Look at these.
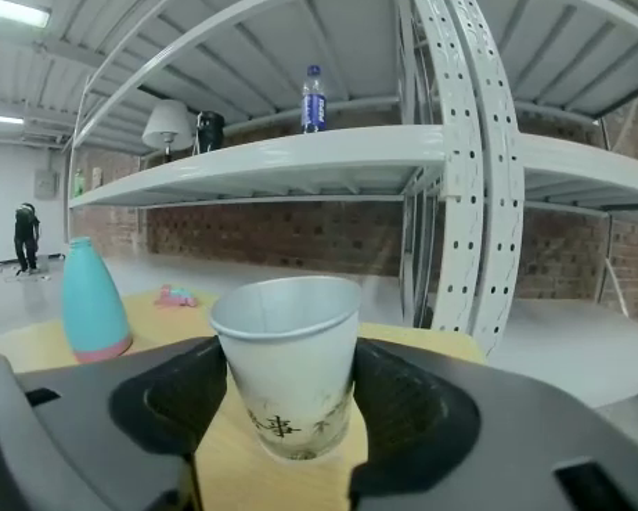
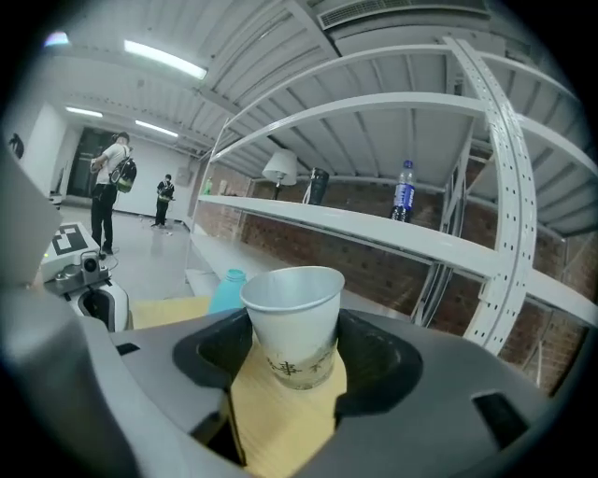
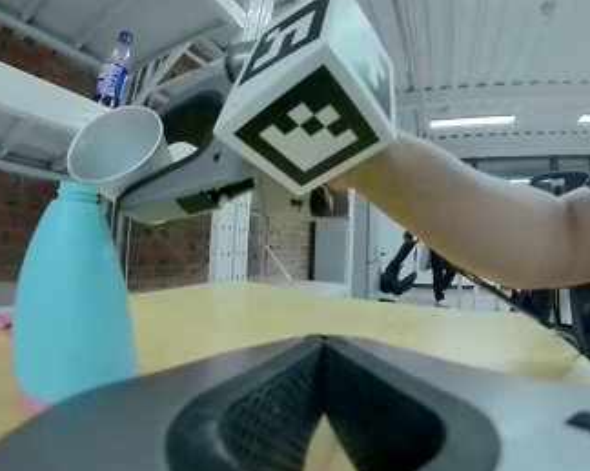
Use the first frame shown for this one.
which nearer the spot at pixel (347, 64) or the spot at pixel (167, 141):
The spot at pixel (347, 64)
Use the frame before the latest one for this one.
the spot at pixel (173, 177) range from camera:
375.6 cm
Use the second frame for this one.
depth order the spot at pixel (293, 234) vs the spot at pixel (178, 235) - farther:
The spot at pixel (178, 235)
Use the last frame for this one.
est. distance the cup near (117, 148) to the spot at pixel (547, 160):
613.0 cm
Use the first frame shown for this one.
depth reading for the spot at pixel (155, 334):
23.9 cm
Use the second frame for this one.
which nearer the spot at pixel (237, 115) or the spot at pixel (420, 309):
The spot at pixel (420, 309)
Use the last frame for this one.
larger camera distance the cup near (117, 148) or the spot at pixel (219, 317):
The spot at pixel (219, 317)
